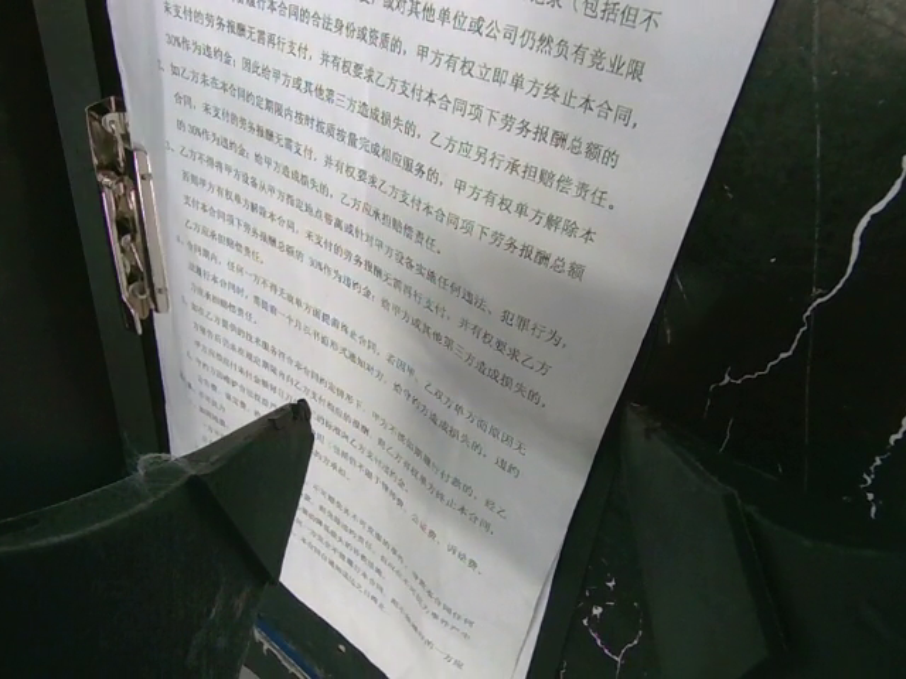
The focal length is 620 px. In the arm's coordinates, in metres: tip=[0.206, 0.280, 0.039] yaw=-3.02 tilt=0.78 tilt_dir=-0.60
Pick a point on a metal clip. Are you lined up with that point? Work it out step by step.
Metal clip: at (119, 156)
Going straight down, the gripper lands at: (510, 387)
Error right in the picture ≈ -0.184 m
Error up in the picture ≈ 0.051 m
Picture right, in the arm's axes = (cos(yaw), sin(yaw)) = (cos(-3.02), sin(-3.02)) = (-0.993, -0.121)
Picture up, in the arm's axes = (-sin(yaw), cos(yaw)) = (0.121, -0.993)
Move = error right × picture right + error up × picture up = -0.184 × (-0.993, -0.121) + 0.051 × (0.121, -0.993) = (0.189, -0.028) m
Goal = tip + move = (0.206, 0.280) + (0.189, -0.028) = (0.395, 0.252) m
Length of the move = √(0.189² + (-0.028)²) = 0.191 m
Lined up (within 0.02 m)? 0.191 ≥ 0.02, so no
